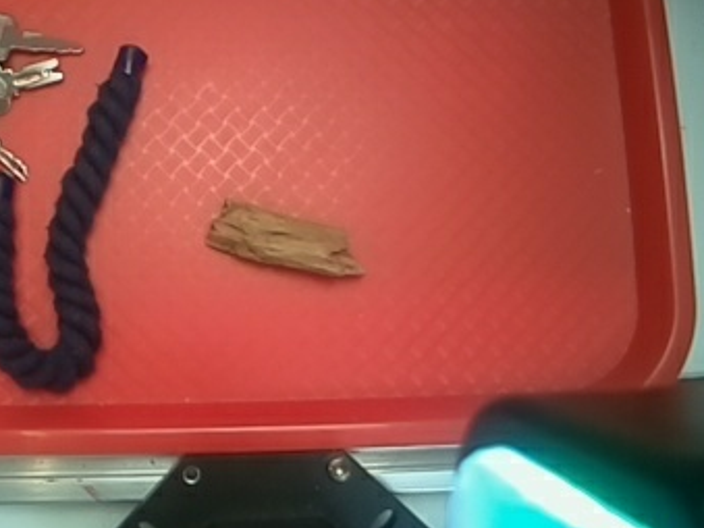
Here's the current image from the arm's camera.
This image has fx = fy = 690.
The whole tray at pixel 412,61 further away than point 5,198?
yes
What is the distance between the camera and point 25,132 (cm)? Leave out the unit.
26.6
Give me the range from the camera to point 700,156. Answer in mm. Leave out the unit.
327
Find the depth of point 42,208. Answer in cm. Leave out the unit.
26.5
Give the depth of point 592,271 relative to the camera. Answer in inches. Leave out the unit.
12.3
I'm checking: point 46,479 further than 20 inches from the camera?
no
